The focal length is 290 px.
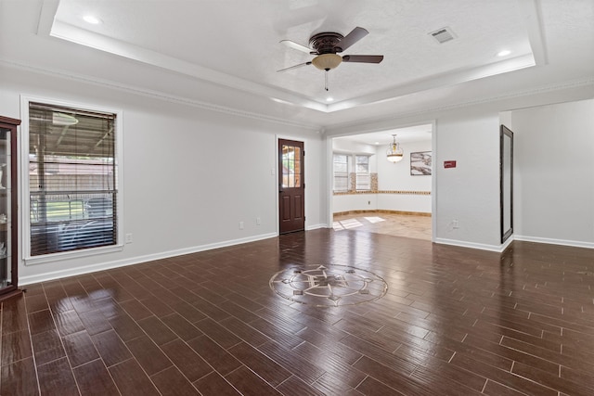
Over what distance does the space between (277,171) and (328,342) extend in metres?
4.57

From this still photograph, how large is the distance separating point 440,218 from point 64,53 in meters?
6.09

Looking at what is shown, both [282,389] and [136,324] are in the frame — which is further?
[136,324]

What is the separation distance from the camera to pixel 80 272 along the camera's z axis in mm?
3770

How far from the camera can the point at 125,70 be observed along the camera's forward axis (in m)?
3.57

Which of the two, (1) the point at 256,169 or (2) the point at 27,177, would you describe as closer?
(2) the point at 27,177

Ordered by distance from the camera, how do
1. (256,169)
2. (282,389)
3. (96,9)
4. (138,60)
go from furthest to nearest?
1. (256,169)
2. (138,60)
3. (96,9)
4. (282,389)

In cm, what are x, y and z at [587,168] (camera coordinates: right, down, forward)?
(510, -52, 505)

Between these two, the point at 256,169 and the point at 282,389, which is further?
the point at 256,169

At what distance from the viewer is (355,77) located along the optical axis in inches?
167

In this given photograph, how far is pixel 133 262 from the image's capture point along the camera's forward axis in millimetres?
4242

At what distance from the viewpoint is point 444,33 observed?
10.0 ft

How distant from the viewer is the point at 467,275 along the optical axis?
11.8 ft

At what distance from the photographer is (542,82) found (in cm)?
411

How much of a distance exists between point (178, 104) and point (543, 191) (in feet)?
22.4

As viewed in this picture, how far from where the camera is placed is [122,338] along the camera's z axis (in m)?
2.22

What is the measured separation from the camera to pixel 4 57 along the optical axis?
3.16 meters

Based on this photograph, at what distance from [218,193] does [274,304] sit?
296cm

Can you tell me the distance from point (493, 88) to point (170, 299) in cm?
523

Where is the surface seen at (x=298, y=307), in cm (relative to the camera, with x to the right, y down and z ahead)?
(1, 104, 275)

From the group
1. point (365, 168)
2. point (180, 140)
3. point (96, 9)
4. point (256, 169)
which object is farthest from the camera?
point (365, 168)

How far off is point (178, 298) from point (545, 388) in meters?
2.96

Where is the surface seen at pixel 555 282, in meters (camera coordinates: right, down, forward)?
(3.01, 0.98, 3.36)
